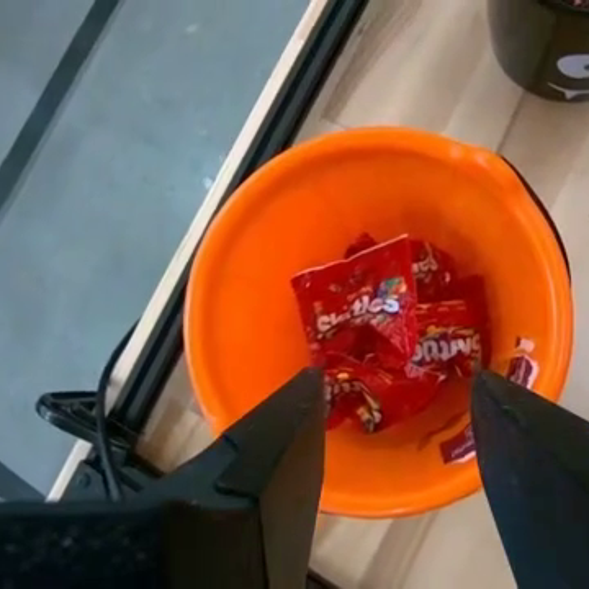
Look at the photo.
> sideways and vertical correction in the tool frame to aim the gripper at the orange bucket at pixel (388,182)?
Right 0.7 centimeters, up 2.0 centimeters
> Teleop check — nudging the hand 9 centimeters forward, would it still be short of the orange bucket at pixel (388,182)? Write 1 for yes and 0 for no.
1
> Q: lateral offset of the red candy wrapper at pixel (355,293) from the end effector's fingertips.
Left 0.9 centimeters
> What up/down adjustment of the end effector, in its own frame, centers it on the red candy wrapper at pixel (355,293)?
Down 4.1 centimeters
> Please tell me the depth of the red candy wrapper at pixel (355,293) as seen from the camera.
Approx. 29.2 centimeters
